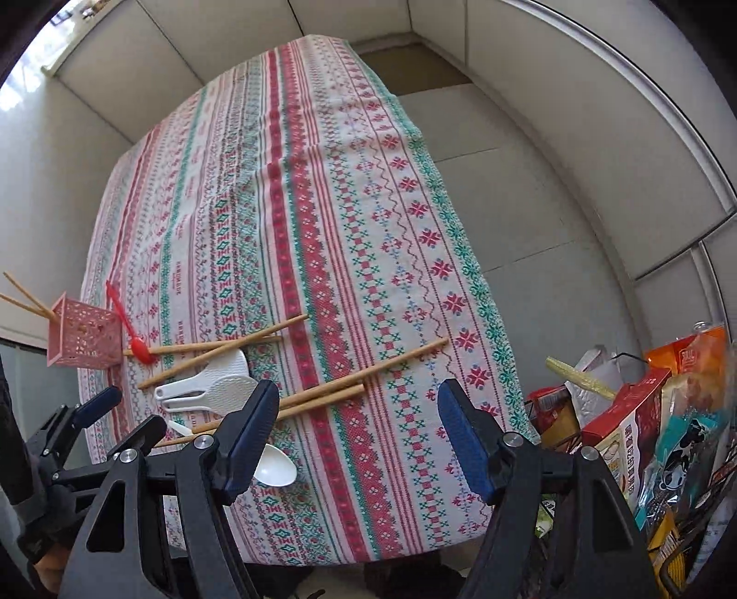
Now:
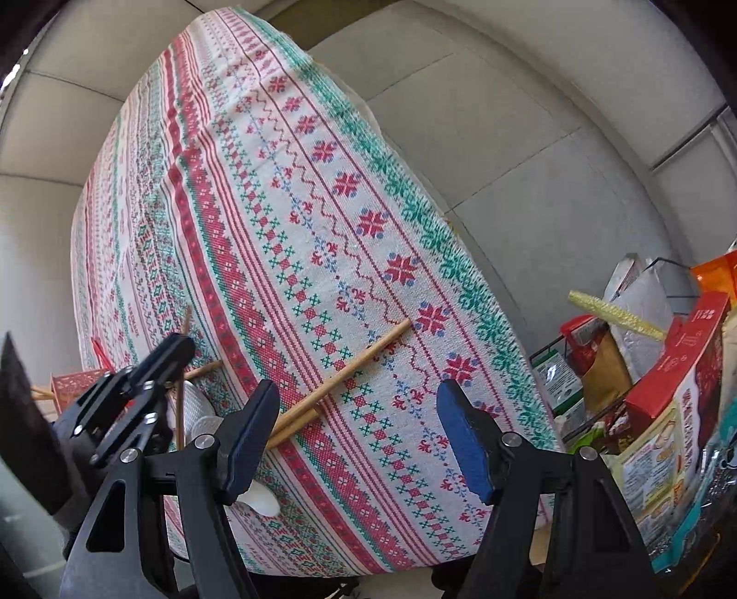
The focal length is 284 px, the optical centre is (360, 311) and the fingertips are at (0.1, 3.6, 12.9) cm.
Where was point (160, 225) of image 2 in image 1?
[244, 207]
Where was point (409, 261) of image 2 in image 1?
[460, 299]
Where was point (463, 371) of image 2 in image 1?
[480, 378]
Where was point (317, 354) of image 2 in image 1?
[377, 348]
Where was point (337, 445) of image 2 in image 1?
[370, 424]
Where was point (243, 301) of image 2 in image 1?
[322, 293]
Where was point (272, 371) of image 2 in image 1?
[332, 354]
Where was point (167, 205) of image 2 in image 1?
[258, 193]
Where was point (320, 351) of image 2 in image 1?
[381, 346]
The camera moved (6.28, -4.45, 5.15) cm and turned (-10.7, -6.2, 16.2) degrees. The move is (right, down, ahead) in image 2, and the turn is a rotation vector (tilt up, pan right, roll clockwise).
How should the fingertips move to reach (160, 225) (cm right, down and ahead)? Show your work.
Match in image 1: (244, 207)
Lens distortion: too large to triangulate
Depth by eye ≈ 21.3 cm
Right of the camera ≈ -19.2 cm
Down from the camera ≈ -8.3 cm
From the fingertips = (right, down, depth) - fingertips = (-19.2, -8.3, 21.3) - (0.1, 3.6, 12.9) = (-19.3, -11.9, 8.4) cm
If I closed now, would that point be between the fingertips? no
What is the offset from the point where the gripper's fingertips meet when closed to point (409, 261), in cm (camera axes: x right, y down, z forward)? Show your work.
Match in image 1: (460, 299)
Lens distortion: too large to triangulate
Depth by eye ≈ 13.9 cm
Right of the camera = (x - centre x) · depth / focal length = (409 - 360) · 13.9 / 284 = 2.4 cm
Down from the camera = (y - centre y) · depth / focal length = (261 - 311) · 13.9 / 284 = -2.4 cm
From the fingertips = (right, down, depth) - fingertips = (2.4, -2.4, 13.9) - (0.1, 3.6, 12.9) = (2.3, -6.0, 1.0) cm
If I closed now, would that point be between the fingertips? no
